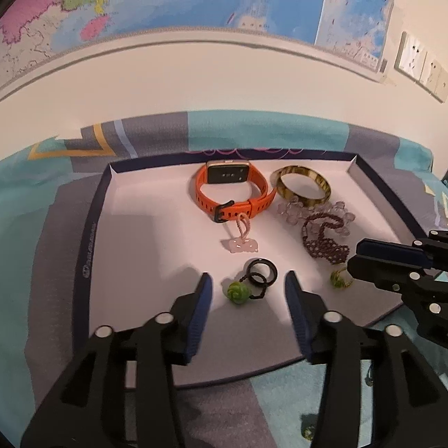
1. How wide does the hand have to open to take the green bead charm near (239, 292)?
Approx. 1.4 cm
